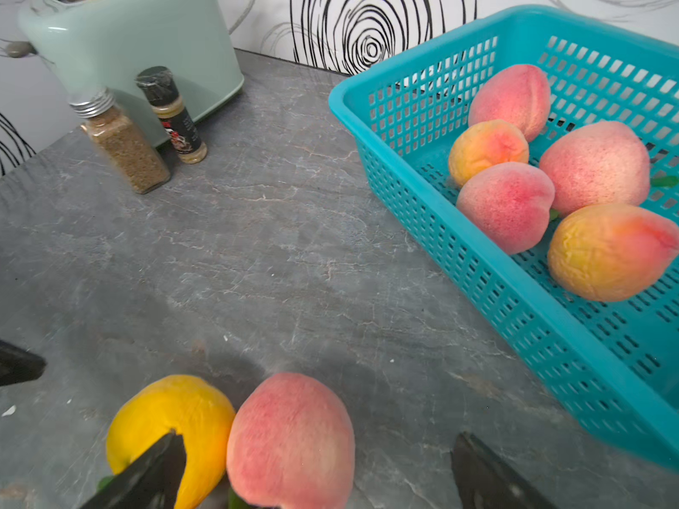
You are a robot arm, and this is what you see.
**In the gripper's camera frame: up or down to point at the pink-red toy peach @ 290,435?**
down

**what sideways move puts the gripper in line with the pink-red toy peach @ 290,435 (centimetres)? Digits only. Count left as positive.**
1.6

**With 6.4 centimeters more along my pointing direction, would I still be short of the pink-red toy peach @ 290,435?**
no

